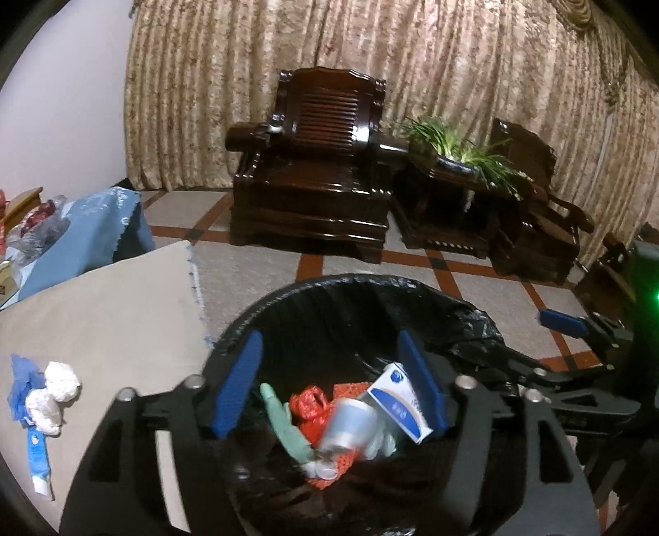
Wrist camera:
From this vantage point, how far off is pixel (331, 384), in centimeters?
35.4 centimeters, roughly.

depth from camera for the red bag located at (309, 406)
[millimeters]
I'd estimate 306 millimeters.

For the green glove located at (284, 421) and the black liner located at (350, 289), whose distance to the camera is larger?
That would be the black liner.

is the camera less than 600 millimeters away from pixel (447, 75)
no

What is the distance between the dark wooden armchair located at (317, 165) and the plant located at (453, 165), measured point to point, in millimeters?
Approximately 806 millimeters.

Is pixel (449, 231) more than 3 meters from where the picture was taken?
no

